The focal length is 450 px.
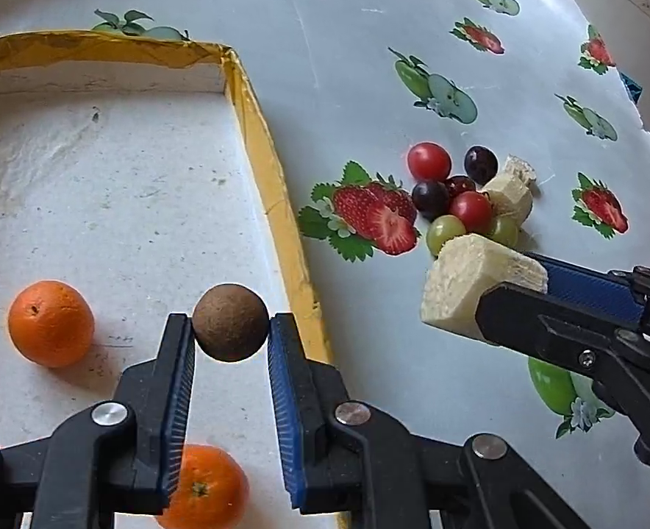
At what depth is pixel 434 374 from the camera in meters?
0.22

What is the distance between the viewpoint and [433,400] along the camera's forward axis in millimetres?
208

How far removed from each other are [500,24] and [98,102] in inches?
20.51

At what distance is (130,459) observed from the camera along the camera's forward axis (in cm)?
6.9

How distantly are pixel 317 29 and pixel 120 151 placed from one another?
198 mm

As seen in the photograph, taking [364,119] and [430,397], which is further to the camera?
[364,119]

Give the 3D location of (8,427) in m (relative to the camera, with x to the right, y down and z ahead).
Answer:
(-0.114, 0.066, 0.132)

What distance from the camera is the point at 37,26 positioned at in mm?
234

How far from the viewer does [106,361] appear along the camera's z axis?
16.3 centimetres

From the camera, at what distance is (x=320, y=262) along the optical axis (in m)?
0.23

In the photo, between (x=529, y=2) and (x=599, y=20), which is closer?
(x=529, y=2)

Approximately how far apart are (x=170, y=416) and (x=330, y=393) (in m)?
0.03

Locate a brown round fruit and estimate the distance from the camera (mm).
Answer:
[231,332], 110 mm

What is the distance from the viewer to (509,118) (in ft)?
1.27

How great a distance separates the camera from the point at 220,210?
223mm

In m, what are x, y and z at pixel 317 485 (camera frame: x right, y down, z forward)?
(0.000, 0.037, 0.071)

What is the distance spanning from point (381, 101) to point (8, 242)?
0.27 metres
